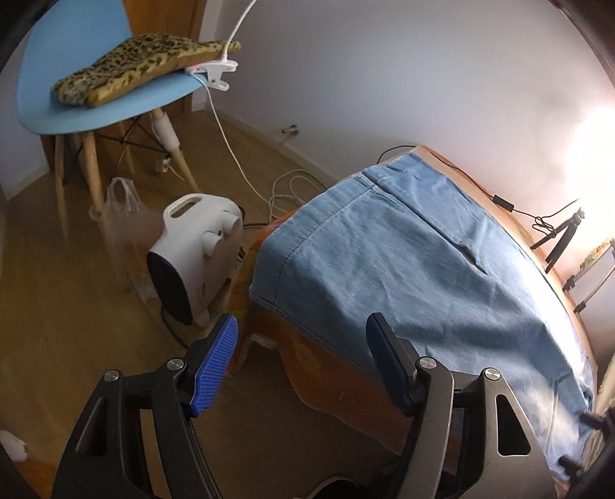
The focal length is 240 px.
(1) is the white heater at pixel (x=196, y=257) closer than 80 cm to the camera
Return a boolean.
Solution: True
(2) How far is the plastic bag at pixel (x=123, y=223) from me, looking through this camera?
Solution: The camera is separated from the plastic bag at pixel (x=123, y=223) by 36.6 cm.
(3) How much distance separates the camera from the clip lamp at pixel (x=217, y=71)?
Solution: The clip lamp at pixel (x=217, y=71) lies at roughly 36.0 cm from the camera.
